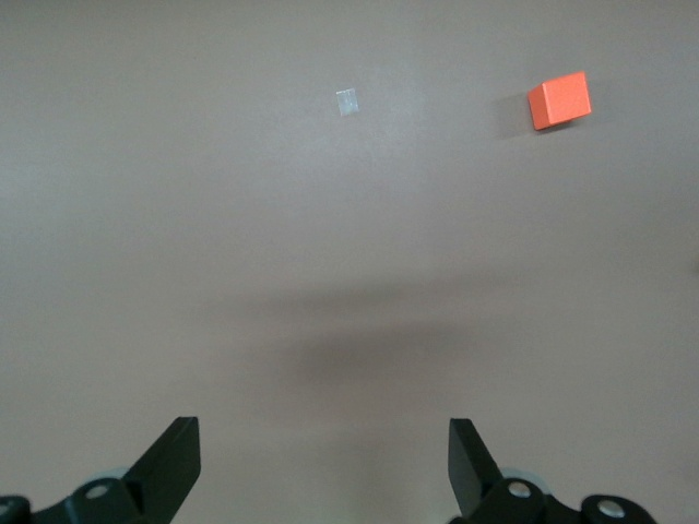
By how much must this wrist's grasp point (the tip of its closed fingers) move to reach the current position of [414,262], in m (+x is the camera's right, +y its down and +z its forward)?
(0.094, -0.068, 0.412)

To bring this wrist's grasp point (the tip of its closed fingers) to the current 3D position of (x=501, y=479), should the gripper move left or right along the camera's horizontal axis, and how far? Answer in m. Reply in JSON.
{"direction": "right", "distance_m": 0.050}

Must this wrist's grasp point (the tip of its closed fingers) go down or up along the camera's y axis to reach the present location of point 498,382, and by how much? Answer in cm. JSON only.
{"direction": "down", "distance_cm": 10.3}

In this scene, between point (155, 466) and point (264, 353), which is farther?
point (264, 353)

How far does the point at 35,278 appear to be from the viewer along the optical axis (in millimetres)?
599

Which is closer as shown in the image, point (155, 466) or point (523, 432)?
point (155, 466)

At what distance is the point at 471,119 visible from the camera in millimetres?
543

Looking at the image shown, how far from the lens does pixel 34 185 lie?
1.889 ft

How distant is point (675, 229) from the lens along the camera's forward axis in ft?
1.83

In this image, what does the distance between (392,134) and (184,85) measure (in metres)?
0.28

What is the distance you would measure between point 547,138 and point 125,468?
2.544ft

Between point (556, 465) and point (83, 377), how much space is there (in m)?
0.71

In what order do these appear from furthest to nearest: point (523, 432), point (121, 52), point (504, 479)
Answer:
1. point (523, 432)
2. point (121, 52)
3. point (504, 479)

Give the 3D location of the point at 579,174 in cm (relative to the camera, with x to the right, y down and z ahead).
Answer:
(29.6, -12.1, 54.9)

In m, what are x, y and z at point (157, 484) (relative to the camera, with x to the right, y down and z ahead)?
(-0.055, 0.061, 0.118)

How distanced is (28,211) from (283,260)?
1.185 ft

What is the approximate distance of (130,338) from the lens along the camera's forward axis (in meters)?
0.61

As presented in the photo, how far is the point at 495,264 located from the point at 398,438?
0.29 m

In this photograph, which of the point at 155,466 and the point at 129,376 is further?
the point at 129,376

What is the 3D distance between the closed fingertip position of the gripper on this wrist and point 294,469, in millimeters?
538

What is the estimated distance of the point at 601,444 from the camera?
2.009 ft

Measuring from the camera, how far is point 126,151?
56.4cm

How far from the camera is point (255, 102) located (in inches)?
21.57

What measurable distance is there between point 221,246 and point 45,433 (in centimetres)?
40.9

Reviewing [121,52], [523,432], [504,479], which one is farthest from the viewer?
[523,432]

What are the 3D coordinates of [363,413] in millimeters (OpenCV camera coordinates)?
(15, 214, 617)

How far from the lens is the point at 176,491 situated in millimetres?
131
